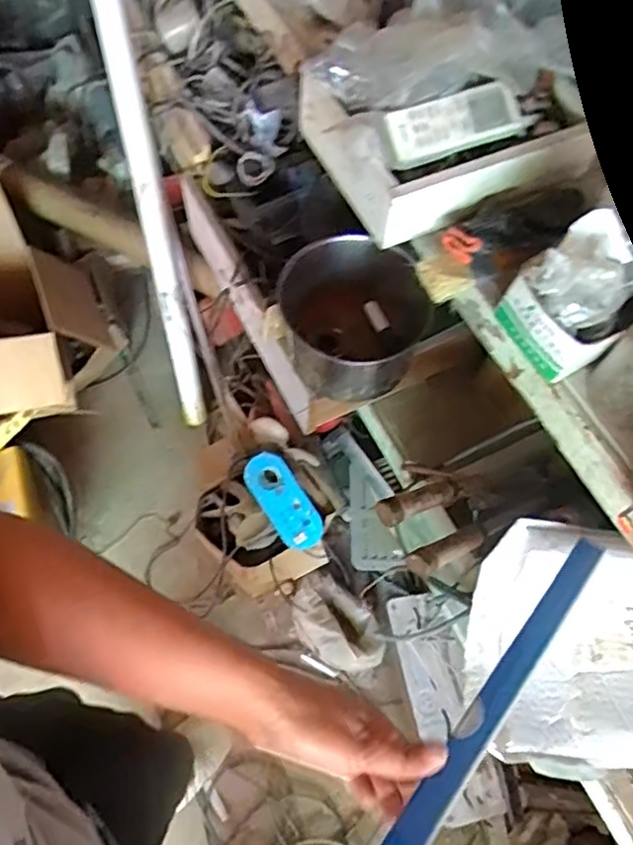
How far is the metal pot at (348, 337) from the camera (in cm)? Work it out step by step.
Edge pixels: (354, 234), (354, 404)
Real size across the view ≈ 23.0 cm
Size in the image = 404 − 234 = 170 px
Focal length ≈ 630 px
Depth = focal length × real size / size in the image = 630 × 23.0 / 170 = 85.2 cm
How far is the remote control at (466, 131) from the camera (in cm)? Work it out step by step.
Edge pixels: (387, 162), (536, 117)
Real size across the view ≈ 14.2 cm
Size in the image = √((536 − 387)² + (162 − 117)²) = 156 px
Depth = focal length × real size / size in the image = 630 × 14.2 / 156 = 57.3 cm
